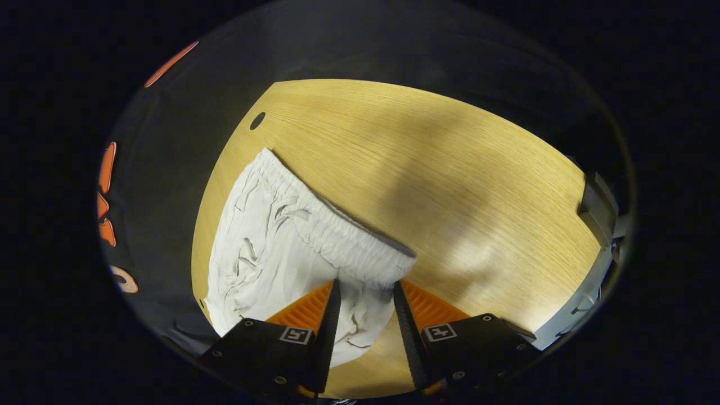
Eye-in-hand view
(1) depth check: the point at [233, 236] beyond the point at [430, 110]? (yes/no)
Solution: yes
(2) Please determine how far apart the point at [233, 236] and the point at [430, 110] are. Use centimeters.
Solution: 38.0 cm
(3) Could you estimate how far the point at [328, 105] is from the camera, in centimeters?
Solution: 23.9 cm
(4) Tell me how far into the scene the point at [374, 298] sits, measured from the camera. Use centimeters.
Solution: 14.7 cm
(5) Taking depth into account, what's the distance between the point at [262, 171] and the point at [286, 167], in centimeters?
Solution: 4.2 cm
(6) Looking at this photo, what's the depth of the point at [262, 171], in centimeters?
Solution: 24.3 cm
